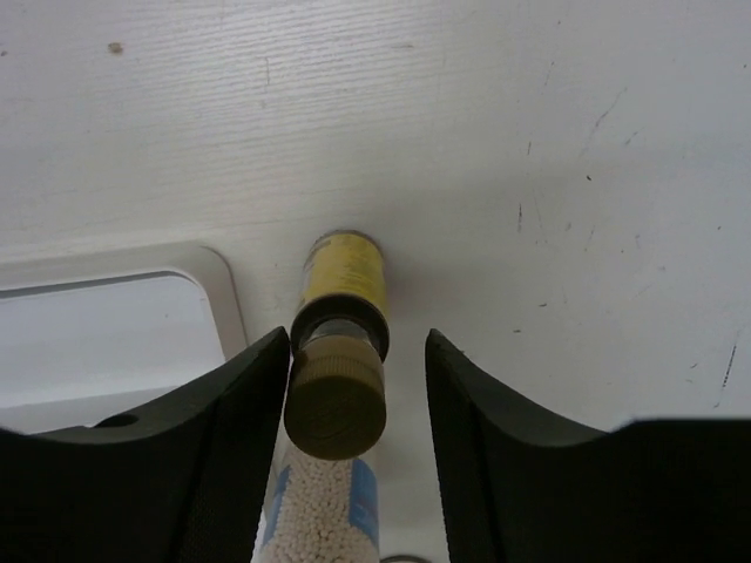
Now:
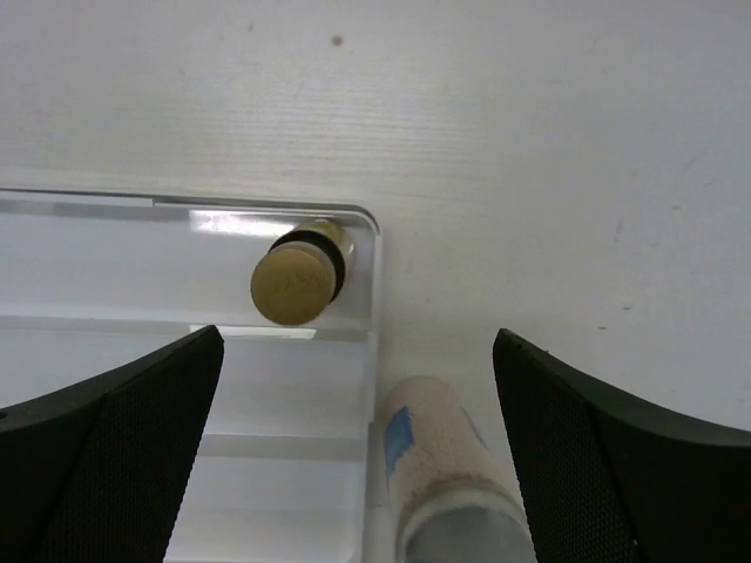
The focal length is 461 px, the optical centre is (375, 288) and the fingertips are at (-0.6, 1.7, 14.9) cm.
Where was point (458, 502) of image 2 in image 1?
out of view
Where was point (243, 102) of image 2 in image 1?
[29, 149]
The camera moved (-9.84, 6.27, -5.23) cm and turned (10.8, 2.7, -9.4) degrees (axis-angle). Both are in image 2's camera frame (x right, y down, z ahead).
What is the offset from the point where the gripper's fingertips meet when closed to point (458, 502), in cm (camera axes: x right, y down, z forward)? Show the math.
In image 1: out of view, so can't triangulate
Depth ≈ 18.5 cm
Right of the camera = (x − centre x) × depth ÷ focal length = (458 − 375) × 18.5 ÷ 461 = 3.3 cm
Down from the camera = (y − centre y) × depth ÷ focal length = (502 − 288) × 18.5 ÷ 461 = 8.6 cm
Offset = (right, down, depth) − fingertips = (3.3, 8.6, 18.5) − (-0.6, 1.7, 14.9) = (3.9, 6.9, 3.6) cm
Between the fingers? no
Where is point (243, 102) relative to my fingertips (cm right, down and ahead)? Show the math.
In image 1: (29, 149)
Lens distortion: small
With the camera's turn undone = (29, 149) rotated by (-10.8, -2.7, 9.4) degrees = (33, 181)
Shift in x = 33 − 243 = -210 px
Pixels from centre = 33 − 375 = -342 px
Depth = (focal length × move right − pixels from centre × move ahead) ÷ shift = (461 × (-9.84) − (-342) × (-5.23)) ÷ (-210) = (-4536.24 − 1788.66) ÷ (-210) = -6324.9 ÷ (-210) = 30.1 cm
Right of the camera = (x − centre x) × depth ÷ focal length = (243 − 375) × 30.1 ÷ 461 = -8.6 cm
Down from the camera = (y − centre y) × depth ÷ focal length = (102 − 288) × 30.1 ÷ 461 = -12.1 cm
Offset = (right, down, depth) − fingertips = (-8.6, -12.1, 30.1) − (-0.6, 1.7, 14.9) = (-8.0, -13.8, 15.2) cm
Between the fingers? no
